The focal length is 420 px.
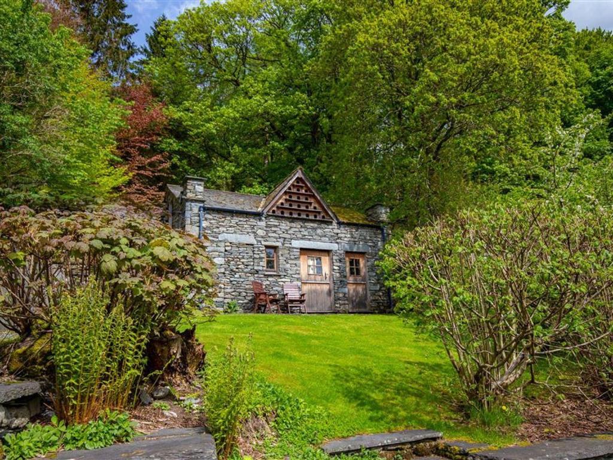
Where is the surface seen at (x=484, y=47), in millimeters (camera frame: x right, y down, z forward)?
(6871, -7056, 16219)

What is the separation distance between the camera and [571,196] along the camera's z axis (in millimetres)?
9078

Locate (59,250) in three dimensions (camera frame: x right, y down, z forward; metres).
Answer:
(-2.61, 0.21, 4.45)

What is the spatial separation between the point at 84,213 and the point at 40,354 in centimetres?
158

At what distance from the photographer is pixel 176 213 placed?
53.3 ft

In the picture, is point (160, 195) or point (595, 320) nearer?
point (595, 320)

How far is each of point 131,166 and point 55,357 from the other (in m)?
18.0

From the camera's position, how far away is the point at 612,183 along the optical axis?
974 centimetres

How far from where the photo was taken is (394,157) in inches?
730

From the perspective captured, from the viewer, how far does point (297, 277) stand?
53.6ft

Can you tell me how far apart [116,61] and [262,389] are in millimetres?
27331

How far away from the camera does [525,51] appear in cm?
1666

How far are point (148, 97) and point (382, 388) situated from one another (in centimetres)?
2278

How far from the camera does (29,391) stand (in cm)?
383

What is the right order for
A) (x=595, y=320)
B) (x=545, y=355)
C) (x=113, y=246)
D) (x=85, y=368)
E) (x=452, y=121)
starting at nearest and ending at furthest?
(x=85, y=368) < (x=113, y=246) < (x=595, y=320) < (x=545, y=355) < (x=452, y=121)

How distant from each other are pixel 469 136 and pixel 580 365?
12487 millimetres

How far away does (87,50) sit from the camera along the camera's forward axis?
1538 cm

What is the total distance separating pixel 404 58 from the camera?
1734 centimetres

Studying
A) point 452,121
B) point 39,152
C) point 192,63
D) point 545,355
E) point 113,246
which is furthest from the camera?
point 192,63

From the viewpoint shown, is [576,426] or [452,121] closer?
[576,426]

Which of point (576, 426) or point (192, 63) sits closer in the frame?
point (576, 426)

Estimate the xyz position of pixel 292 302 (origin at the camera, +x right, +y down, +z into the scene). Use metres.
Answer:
(-0.52, 2.66, 15.50)

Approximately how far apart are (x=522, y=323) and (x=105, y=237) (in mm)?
4874
